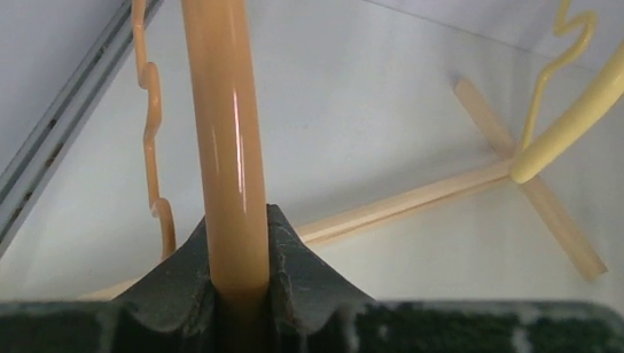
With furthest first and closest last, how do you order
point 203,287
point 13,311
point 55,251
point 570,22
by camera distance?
point 570,22, point 55,251, point 203,287, point 13,311

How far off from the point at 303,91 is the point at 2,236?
37.8cm

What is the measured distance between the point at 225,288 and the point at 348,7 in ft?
2.230

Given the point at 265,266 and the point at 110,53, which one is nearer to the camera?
the point at 265,266

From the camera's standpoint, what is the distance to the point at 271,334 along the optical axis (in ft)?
0.297

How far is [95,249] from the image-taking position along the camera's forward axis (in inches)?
18.56

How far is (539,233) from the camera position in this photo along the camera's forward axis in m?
0.587

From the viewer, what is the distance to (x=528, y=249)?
0.574m

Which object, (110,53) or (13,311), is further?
(110,53)

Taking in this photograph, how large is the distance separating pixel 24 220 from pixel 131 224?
10.8 cm

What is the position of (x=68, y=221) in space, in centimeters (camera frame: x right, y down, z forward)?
(-24.9, 4.7, 47.9)

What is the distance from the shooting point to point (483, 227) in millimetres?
576

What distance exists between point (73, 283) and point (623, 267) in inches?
22.92

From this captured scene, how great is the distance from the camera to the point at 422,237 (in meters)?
0.555

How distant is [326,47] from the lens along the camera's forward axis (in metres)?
0.665

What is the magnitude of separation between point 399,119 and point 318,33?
0.166 metres

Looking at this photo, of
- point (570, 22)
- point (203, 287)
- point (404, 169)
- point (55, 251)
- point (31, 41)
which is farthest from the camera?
point (570, 22)

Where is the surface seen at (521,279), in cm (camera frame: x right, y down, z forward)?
(21.8, 10.8, 55.4)

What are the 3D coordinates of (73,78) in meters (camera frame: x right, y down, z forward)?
(-0.309, -0.127, 0.602)

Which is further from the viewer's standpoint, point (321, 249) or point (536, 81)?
point (536, 81)

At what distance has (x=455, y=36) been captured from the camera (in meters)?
0.724

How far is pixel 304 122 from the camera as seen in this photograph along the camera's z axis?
599 millimetres

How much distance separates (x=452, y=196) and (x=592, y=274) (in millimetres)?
161
